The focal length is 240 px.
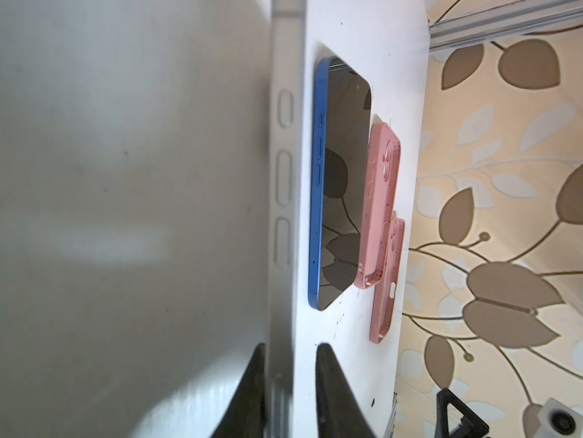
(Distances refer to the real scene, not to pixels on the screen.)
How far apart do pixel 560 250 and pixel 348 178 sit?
0.489m

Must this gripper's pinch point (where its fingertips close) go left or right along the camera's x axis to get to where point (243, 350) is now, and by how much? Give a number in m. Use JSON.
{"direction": "left", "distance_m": 0.022}

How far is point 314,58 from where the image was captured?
0.137m

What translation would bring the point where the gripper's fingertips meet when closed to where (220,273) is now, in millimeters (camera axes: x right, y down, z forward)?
(-29, -31, 2)

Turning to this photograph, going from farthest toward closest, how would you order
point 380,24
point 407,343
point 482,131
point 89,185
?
point 407,343, point 482,131, point 380,24, point 89,185

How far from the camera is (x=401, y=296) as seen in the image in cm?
46.0

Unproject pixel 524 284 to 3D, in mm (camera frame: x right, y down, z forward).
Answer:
(427, 112, 437)

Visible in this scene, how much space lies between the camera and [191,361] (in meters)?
0.090

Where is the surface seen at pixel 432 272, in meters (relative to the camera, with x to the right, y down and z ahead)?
(0.304, 0.108, 0.519)

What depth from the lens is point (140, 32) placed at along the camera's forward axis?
0.066 metres

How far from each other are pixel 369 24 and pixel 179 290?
0.752ft

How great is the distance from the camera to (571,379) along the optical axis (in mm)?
407

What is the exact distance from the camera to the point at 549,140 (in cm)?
41.1

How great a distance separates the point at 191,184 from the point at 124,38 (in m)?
0.039

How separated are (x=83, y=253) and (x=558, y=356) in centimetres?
66.2

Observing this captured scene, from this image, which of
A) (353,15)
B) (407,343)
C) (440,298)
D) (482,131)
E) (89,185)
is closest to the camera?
(89,185)

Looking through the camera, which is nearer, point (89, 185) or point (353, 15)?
point (89, 185)

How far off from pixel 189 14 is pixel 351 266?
174mm

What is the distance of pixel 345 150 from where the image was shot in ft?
0.532

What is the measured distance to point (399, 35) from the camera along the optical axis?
27.4 centimetres

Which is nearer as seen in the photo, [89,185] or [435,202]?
[89,185]

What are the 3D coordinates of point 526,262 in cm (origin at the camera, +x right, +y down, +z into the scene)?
(42.6, 7.3, 43.5)

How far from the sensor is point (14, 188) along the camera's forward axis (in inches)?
2.01

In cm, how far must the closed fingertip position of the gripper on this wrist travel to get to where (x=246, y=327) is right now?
2.8

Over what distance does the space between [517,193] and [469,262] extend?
0.473ft

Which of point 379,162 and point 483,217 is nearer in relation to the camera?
point 379,162

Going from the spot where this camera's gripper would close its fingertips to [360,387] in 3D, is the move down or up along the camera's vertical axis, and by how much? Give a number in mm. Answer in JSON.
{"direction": "down", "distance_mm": 137}
